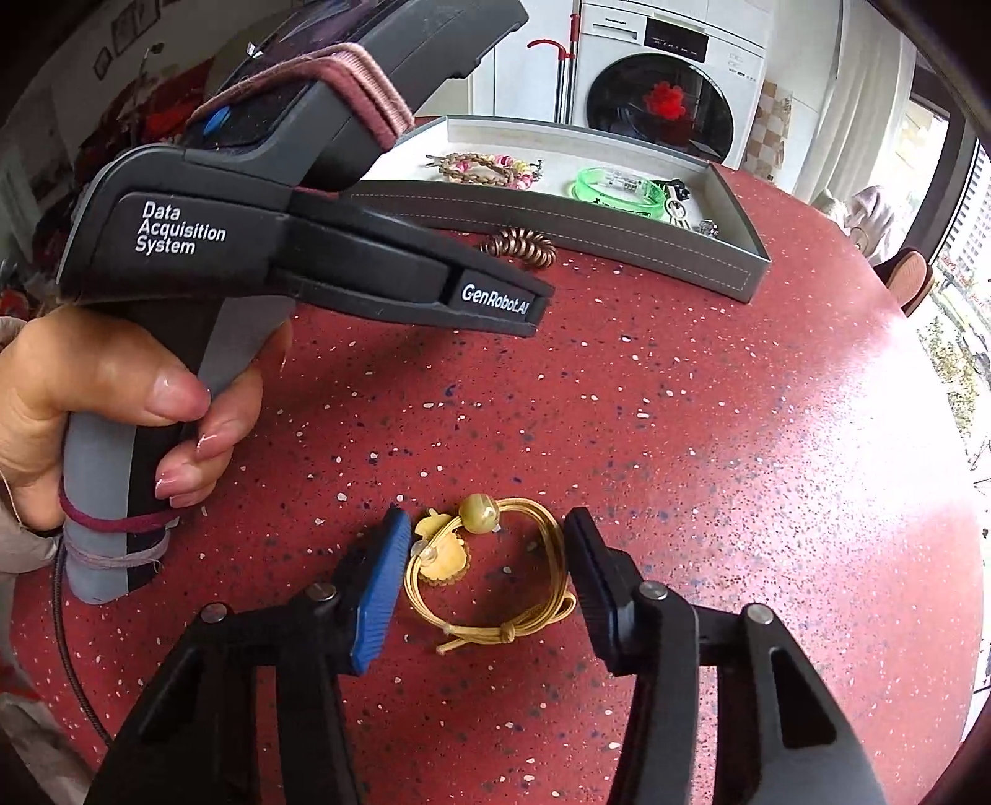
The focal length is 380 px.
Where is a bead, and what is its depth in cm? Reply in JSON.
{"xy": [480, 513], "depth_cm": 11.9}
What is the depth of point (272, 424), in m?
0.15
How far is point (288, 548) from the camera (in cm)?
12.2
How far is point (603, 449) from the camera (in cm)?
14.4
